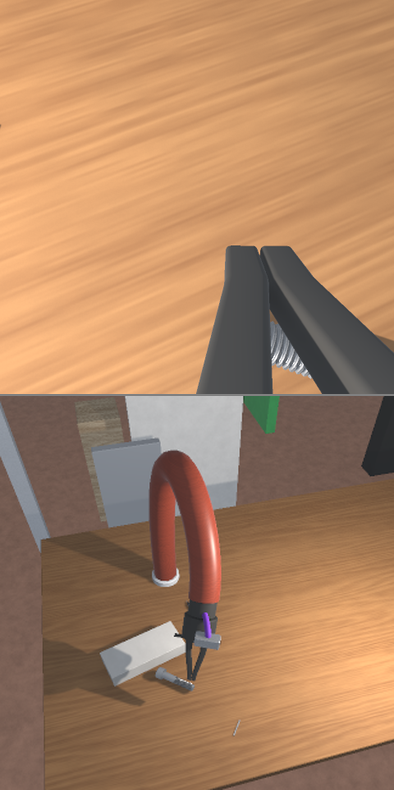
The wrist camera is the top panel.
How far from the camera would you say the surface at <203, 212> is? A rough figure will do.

242 mm

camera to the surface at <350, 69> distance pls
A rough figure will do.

279 mm

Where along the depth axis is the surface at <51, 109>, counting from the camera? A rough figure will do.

248 mm

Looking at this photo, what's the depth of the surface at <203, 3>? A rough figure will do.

280 mm

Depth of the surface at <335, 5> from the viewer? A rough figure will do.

291 mm

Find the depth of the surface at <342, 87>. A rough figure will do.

275 mm

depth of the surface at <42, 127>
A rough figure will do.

245 mm

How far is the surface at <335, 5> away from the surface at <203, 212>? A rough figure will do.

167 mm

